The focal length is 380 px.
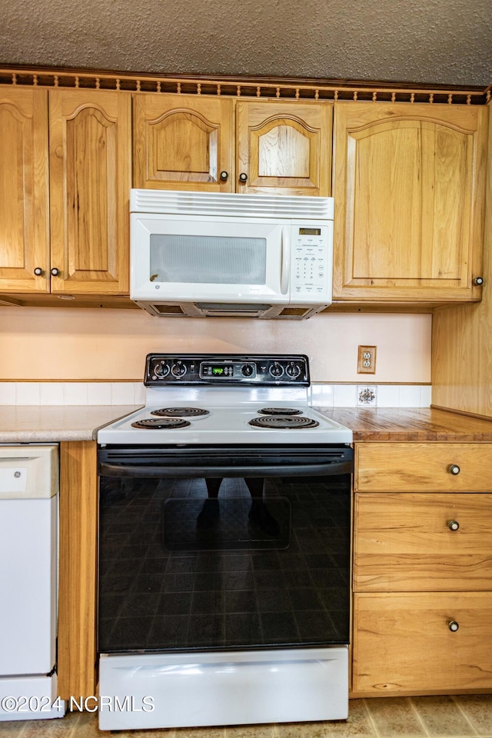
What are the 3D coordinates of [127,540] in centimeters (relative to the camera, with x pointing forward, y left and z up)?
(121, 37, -54)

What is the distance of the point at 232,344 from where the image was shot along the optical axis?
185cm

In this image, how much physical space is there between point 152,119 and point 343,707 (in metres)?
2.17

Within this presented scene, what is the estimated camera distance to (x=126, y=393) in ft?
5.95

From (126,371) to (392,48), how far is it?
175 centimetres

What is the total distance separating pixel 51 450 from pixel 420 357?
1.66 m

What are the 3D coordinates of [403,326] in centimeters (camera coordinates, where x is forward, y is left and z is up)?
(191, -78, 21)

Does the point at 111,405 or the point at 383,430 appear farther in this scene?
the point at 111,405

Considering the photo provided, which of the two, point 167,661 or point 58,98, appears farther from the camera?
point 58,98

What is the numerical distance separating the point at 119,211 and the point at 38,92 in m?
0.52

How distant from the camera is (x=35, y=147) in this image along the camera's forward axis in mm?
1444

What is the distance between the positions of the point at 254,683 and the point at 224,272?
139 centimetres

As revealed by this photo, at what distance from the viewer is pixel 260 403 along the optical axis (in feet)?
5.81

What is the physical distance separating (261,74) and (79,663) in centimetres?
233

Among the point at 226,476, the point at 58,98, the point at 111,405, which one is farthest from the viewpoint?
the point at 111,405

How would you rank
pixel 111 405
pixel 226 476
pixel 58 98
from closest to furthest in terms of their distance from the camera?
pixel 226 476, pixel 58 98, pixel 111 405

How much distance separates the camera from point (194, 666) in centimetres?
122

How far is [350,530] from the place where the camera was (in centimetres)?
127

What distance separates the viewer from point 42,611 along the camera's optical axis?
1.20 meters

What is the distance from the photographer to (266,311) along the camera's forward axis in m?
1.68

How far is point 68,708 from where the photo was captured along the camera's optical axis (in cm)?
128

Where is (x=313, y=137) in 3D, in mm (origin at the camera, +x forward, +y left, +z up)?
(1501, -262, 904)
